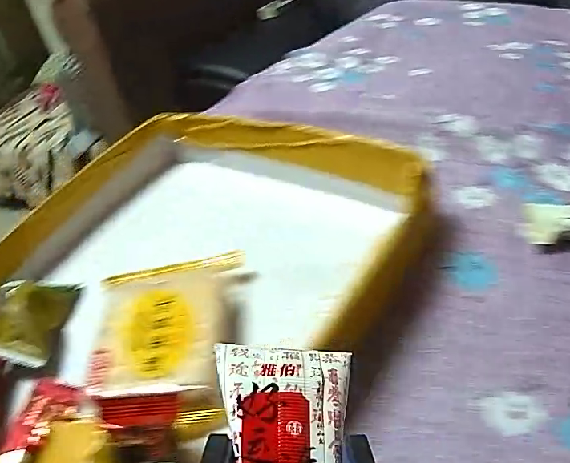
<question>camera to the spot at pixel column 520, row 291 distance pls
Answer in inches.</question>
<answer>9</answer>
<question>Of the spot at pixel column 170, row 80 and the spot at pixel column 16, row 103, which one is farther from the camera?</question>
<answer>spot at pixel column 16, row 103</answer>
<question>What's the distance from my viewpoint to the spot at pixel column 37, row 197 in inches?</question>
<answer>75</answer>
